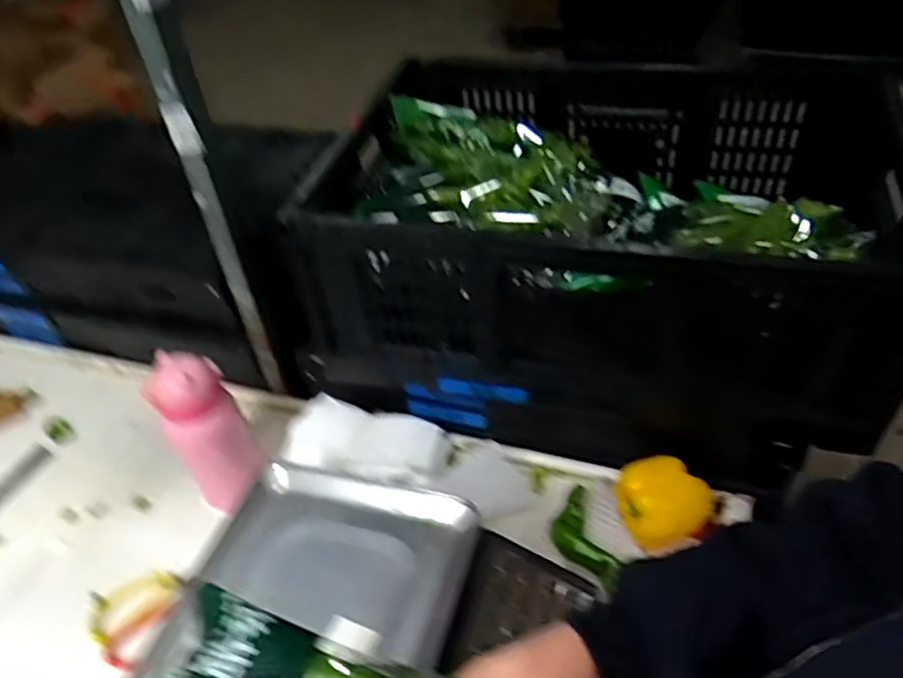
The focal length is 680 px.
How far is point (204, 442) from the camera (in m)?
0.704
